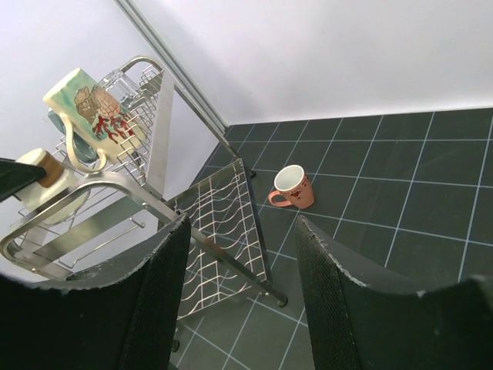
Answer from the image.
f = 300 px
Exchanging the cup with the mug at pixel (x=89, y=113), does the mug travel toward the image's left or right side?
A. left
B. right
B
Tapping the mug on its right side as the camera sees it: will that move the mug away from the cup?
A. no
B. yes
B
